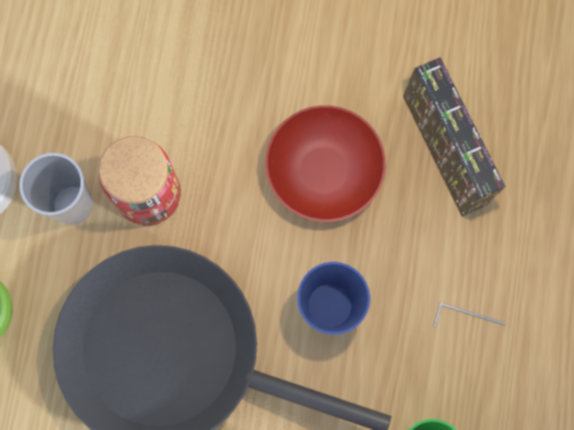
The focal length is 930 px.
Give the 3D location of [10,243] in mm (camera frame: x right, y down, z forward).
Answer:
(-345, 35, 1159)

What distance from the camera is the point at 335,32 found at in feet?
3.999

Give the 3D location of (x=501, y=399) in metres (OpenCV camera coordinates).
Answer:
(0.260, 0.223, 1.125)

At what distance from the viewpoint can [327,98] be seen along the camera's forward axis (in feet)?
3.939

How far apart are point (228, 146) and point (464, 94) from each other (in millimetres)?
312

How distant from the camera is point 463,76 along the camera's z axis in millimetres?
1208

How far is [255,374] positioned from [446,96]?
1.300 ft

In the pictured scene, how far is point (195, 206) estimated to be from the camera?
1.170 meters

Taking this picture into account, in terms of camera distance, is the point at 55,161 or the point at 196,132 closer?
the point at 55,161

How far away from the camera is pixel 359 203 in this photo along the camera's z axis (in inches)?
45.13

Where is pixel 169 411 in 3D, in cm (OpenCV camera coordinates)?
(-14.0, 23.6, 111.5)

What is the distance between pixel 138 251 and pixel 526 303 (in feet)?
1.576

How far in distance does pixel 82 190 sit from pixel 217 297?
213 mm

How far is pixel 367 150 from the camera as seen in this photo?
1.167 metres

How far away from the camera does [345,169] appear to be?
1.177m

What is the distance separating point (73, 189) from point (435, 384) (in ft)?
1.674

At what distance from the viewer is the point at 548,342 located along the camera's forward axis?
1140mm

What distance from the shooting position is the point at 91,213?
45.95 inches

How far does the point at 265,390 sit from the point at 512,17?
584mm

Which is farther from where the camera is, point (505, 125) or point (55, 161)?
point (505, 125)
